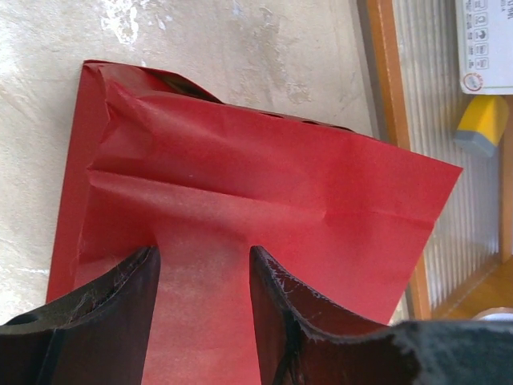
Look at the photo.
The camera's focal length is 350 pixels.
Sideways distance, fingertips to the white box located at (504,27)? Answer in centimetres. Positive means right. 22.4
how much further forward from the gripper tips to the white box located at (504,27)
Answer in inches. 7.4
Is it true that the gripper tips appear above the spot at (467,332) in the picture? yes
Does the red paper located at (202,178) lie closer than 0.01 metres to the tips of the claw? no
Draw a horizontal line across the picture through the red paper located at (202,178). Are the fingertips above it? no
